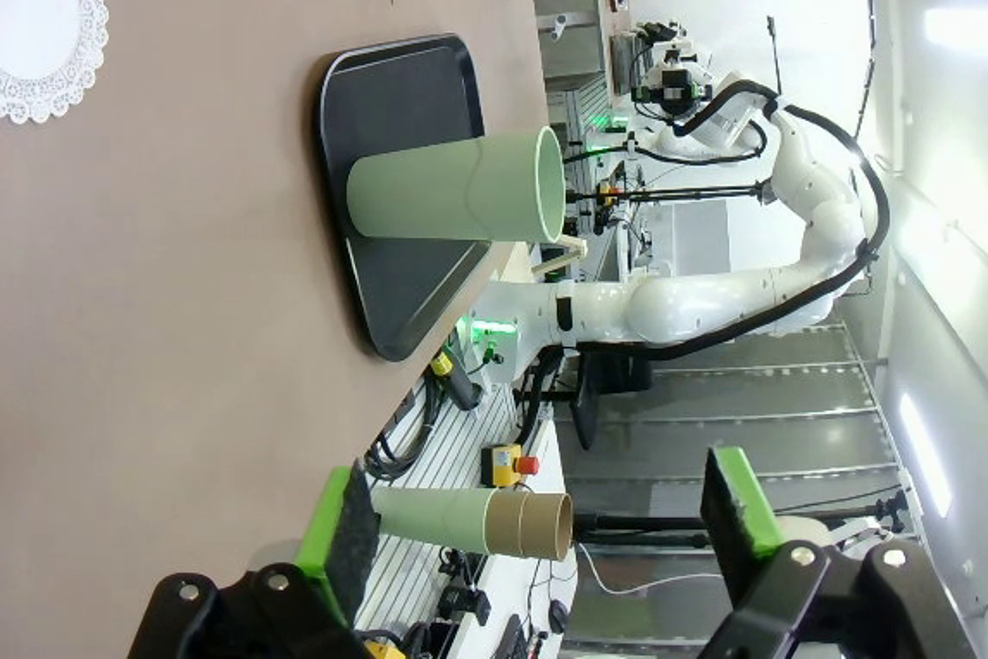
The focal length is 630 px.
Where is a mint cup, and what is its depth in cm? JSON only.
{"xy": [495, 188], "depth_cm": 42.0}
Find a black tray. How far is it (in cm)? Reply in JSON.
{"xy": [392, 97], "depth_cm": 55.4}
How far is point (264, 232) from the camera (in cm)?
37.7
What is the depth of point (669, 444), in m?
3.906
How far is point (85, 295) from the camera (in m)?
0.230
